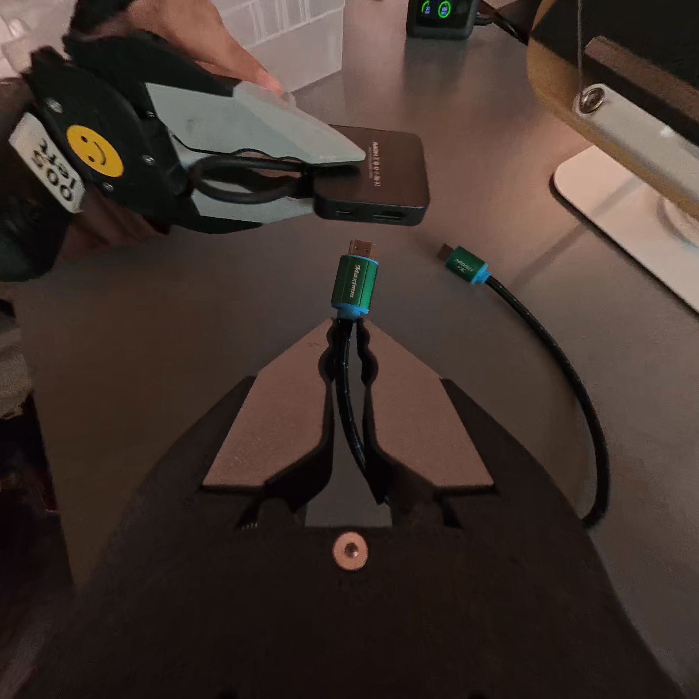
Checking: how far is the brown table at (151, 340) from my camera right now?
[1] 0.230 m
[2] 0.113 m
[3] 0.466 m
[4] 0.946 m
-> 1
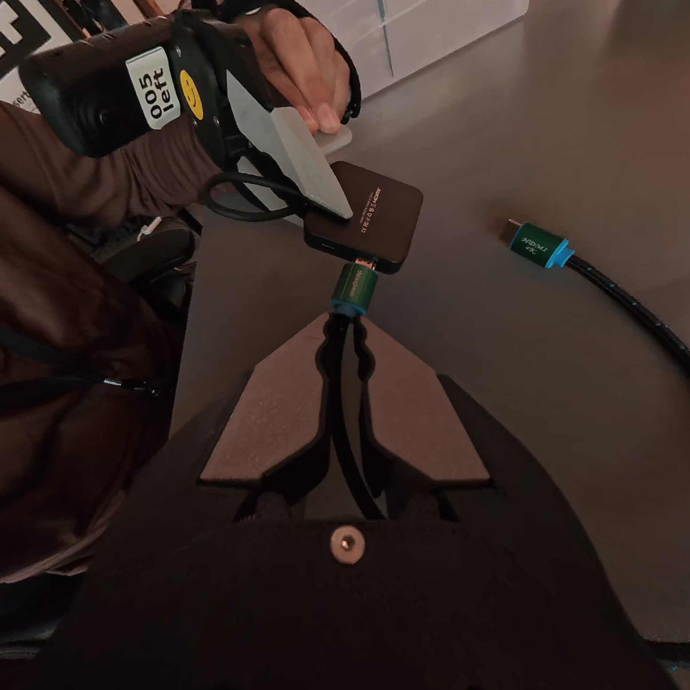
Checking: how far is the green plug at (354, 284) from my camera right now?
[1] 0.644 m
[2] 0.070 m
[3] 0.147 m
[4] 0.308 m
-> 3
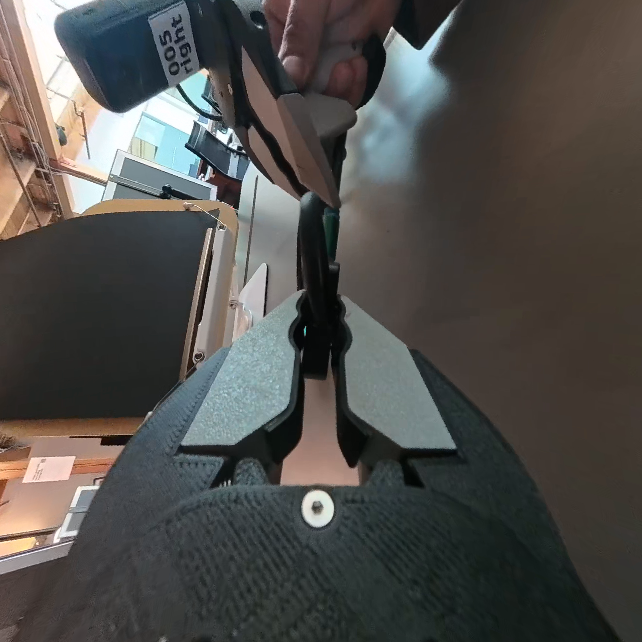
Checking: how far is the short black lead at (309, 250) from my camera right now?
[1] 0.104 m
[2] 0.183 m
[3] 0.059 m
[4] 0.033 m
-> 1
